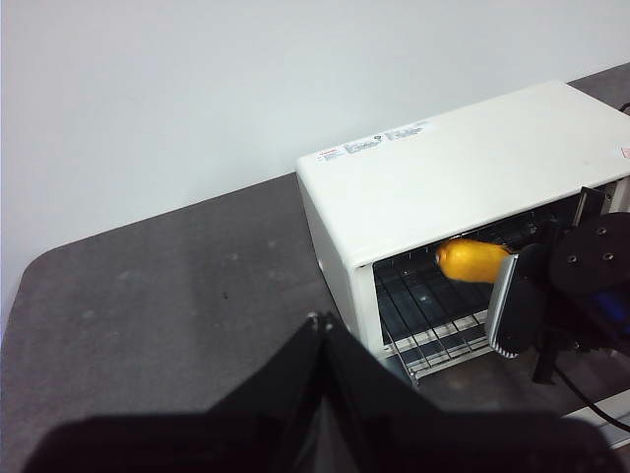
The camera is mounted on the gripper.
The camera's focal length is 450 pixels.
Would tapping the oven @ [443, 177] from the left move it closer to the middle of the image?
1: no 2: yes
Answer: 1
Turn this photo upside down. Is the oven @ [443, 177] then to the left or right of the gripper?
1: right 2: left
Answer: 2
